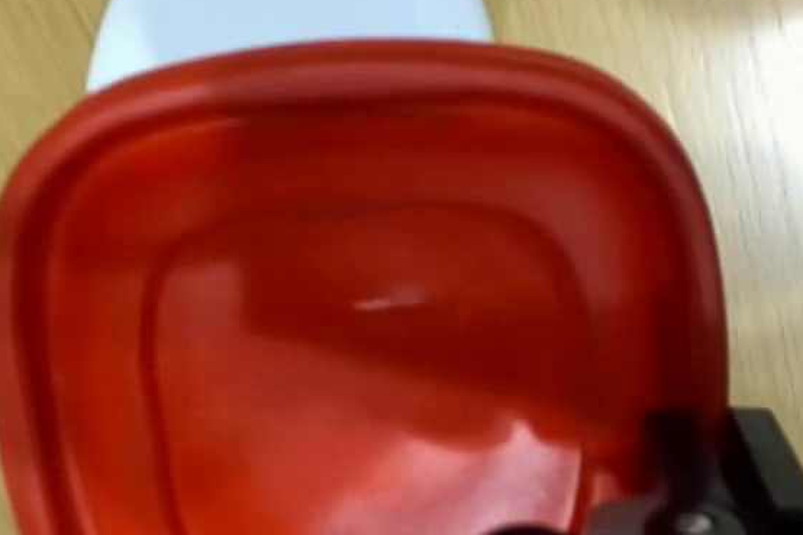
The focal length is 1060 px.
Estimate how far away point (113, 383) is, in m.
0.190
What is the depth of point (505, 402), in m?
0.193
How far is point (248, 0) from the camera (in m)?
0.364
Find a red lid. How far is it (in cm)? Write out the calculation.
Position in the image: (354, 308)
Opposite edges: (4, 473), (679, 148)
Span in the image = √((679 − 4)² + (473 − 148)²) = 749 px
Real span ≈ 12.5 cm
Depth = focal length × real span ÷ span in the image = 1060 × 12.5 ÷ 749 = 17.7 cm
